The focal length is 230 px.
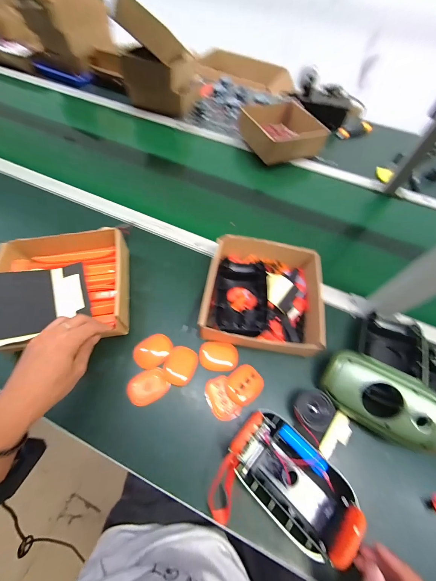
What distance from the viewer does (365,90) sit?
1.787 meters

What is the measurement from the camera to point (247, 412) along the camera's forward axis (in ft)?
1.220

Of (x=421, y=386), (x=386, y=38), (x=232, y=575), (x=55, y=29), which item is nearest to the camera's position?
(x=421, y=386)

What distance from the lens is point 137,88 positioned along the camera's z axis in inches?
30.53

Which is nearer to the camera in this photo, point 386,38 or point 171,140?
point 171,140

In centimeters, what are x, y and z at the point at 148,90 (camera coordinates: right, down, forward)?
(-23.0, -66.6, 77.0)

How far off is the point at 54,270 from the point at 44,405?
0.253m

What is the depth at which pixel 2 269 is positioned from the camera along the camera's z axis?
41.2 centimetres

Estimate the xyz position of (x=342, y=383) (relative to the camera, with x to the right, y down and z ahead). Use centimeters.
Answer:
(19.5, 14.6, 36.4)

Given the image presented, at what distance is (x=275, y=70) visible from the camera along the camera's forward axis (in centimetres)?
169.7

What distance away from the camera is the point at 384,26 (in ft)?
5.116

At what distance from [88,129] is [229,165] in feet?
2.514

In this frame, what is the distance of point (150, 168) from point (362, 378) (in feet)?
3.552

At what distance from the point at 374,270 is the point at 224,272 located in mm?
426

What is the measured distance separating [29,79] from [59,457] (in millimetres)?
1558

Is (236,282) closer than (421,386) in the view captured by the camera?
No

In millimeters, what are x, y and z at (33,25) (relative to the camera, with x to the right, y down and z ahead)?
(-634, -910, 796)

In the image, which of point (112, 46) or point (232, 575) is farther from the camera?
point (112, 46)

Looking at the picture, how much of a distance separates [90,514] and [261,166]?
142.1 cm

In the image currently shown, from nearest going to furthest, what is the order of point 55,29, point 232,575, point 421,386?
point 421,386, point 232,575, point 55,29

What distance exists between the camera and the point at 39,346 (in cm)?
28.5

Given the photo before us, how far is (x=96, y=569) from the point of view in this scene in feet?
1.164

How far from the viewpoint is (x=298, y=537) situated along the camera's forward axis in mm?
288
